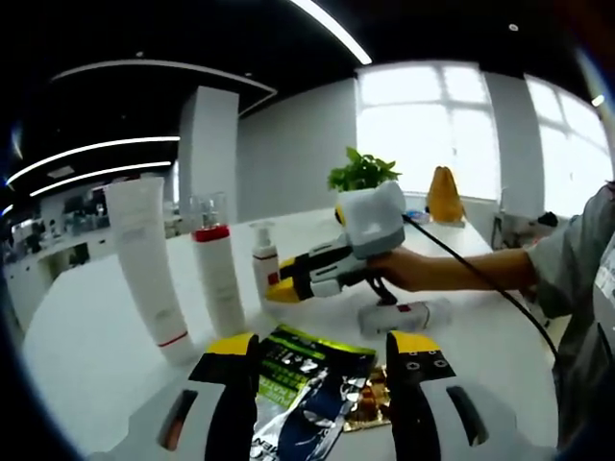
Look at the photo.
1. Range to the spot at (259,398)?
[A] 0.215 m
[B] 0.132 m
B
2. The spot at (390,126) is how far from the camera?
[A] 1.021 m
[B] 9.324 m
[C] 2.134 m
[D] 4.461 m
C
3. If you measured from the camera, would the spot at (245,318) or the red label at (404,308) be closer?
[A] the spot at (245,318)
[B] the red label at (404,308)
B
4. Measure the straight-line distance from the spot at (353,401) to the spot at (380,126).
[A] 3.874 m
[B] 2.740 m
B
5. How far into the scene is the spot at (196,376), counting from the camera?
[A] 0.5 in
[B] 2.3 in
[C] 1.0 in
B
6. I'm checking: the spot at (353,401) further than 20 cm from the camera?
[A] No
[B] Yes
A
